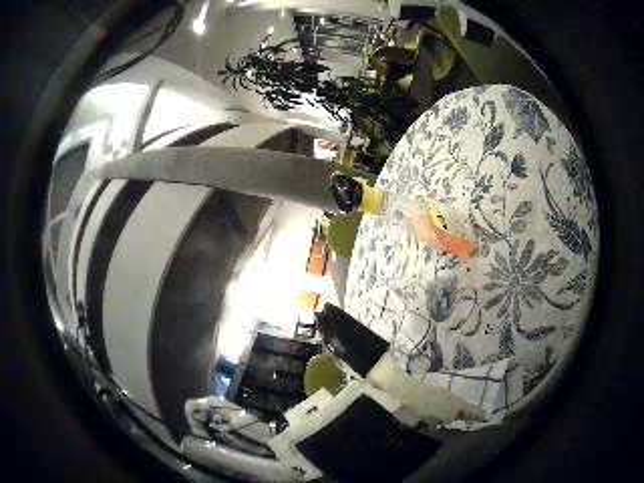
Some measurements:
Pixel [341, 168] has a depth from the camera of 1.72 m.
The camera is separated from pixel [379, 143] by 2.04 m.
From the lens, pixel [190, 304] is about 1.66 m away.
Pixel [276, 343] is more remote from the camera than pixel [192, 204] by 1.84 m.
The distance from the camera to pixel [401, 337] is 0.24 m.
